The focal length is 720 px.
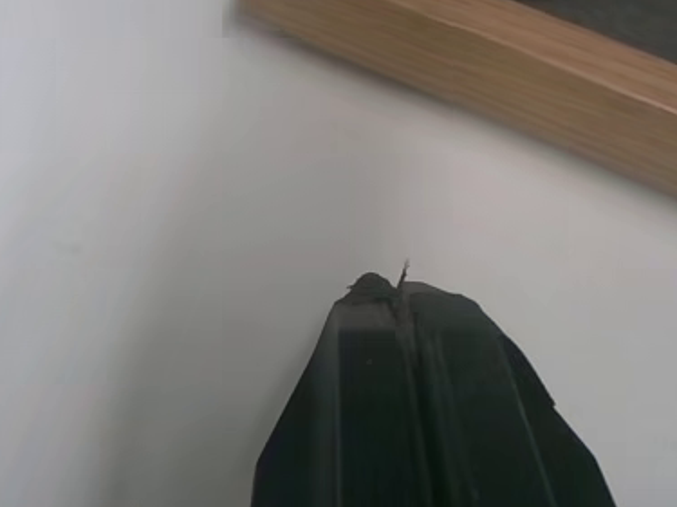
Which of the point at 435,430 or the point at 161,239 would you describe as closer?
the point at 435,430

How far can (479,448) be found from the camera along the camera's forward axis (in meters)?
0.062

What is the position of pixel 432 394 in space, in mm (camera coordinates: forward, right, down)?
(68, 9, 13)

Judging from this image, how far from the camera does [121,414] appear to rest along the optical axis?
112mm

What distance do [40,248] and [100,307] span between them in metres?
0.017

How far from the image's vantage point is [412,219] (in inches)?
5.05

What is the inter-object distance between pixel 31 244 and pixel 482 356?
0.088m

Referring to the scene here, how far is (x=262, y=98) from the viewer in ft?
0.451

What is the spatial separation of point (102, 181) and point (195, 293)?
0.029 meters

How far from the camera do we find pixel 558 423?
0.223 ft

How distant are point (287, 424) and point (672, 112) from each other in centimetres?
8.3

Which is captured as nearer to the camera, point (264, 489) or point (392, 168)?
point (264, 489)

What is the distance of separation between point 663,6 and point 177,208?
0.093 meters

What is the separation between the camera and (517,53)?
118 millimetres

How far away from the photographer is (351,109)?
137 millimetres

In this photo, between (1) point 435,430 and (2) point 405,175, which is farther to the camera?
(2) point 405,175

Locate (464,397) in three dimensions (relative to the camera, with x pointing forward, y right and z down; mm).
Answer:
(66, 12, 14)

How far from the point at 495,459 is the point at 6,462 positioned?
83 millimetres

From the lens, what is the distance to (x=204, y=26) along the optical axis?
0.144m

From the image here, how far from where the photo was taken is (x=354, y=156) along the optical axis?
13.3 cm

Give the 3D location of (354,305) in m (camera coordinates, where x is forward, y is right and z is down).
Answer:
(0.084, 0.002, 0.006)
